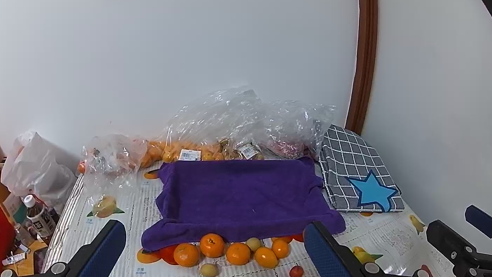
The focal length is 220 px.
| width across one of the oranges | 4.2 cm. |
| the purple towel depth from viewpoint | 47.3 cm. |
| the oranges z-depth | 32.6 cm. |
